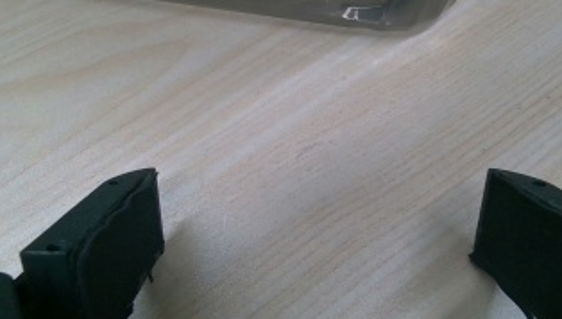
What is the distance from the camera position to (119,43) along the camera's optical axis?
14.0 centimetres

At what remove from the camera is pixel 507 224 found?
8.0cm

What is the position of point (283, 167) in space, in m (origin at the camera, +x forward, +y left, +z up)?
(0.115, -0.001, -0.002)

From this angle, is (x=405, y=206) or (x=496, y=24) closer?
(x=405, y=206)

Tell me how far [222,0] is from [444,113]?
91mm

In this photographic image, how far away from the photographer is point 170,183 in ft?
0.371

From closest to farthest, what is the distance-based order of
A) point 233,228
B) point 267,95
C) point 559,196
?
point 559,196
point 233,228
point 267,95

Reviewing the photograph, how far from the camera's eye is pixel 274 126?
0.122 meters

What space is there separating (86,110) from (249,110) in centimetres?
5.3

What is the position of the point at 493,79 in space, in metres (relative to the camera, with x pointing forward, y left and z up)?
(0.129, -0.071, 0.026)

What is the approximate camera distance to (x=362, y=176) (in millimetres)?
113

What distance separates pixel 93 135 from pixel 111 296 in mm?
68

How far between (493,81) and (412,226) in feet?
0.199

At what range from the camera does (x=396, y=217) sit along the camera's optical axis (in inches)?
4.20

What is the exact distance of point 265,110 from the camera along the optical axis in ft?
0.409

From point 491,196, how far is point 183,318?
0.078 metres

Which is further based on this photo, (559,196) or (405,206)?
(405,206)

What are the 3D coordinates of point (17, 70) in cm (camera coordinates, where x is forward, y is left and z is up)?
(13.5, 9.1, 3.1)

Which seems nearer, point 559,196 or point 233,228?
point 559,196

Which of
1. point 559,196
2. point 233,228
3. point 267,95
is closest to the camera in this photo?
point 559,196

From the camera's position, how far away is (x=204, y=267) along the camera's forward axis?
3.99 inches

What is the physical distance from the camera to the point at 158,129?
12.2 cm

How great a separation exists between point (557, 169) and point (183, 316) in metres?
0.113
